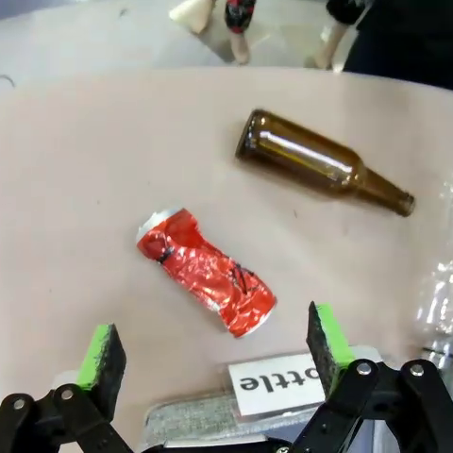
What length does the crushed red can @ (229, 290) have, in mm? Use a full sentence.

Judging from the image, the crushed red can @ (229, 290) is about 124 mm long.

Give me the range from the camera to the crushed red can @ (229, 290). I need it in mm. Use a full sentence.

Relative to the camera, the crushed red can @ (229, 290) sits at a depth of 274 mm.

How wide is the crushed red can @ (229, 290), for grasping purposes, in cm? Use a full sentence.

Width-wise, the crushed red can @ (229, 290) comes in at 4.1 cm.

